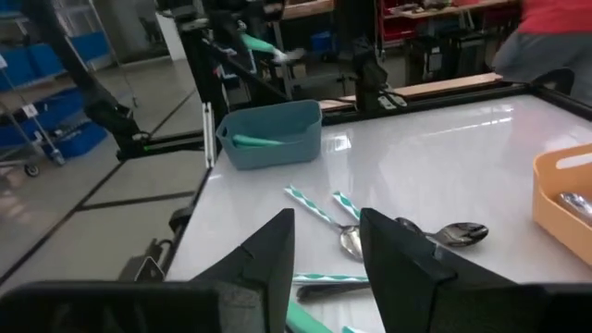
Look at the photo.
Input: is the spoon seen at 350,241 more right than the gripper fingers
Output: Yep
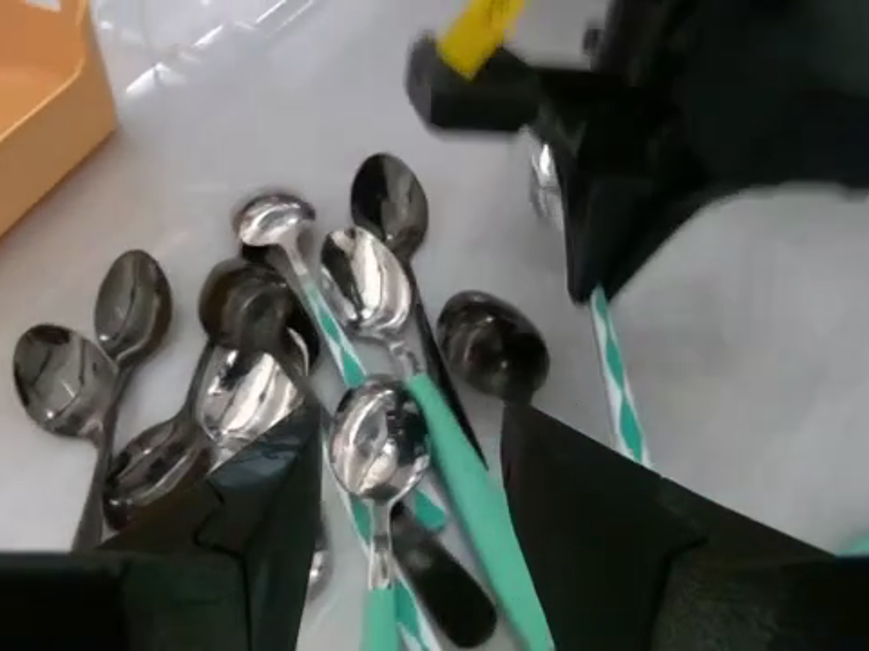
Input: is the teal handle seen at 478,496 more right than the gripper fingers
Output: Yep
